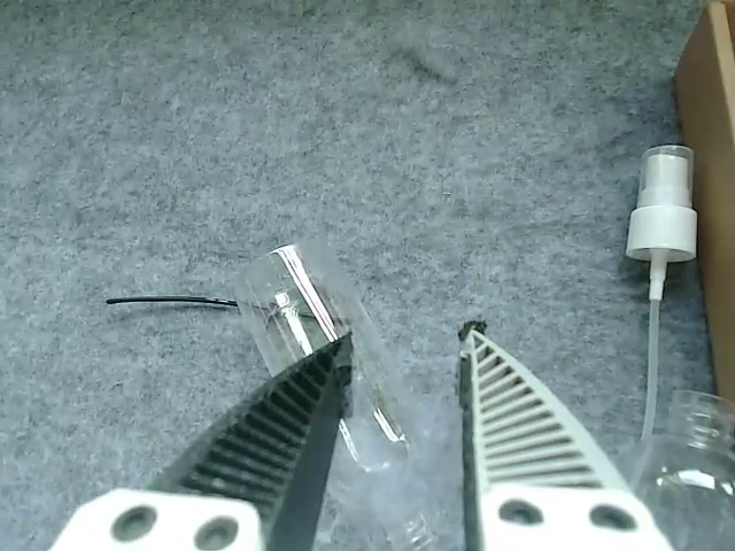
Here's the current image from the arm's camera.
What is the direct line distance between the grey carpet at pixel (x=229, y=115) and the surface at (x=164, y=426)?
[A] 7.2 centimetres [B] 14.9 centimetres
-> B
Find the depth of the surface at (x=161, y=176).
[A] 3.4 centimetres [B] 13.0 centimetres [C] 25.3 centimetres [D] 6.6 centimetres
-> C
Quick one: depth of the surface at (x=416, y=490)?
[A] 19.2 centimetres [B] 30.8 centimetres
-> A
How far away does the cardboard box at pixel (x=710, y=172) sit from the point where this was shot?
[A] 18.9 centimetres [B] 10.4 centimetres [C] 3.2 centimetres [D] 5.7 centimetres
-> A
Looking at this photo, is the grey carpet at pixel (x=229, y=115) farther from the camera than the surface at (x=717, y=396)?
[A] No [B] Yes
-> B
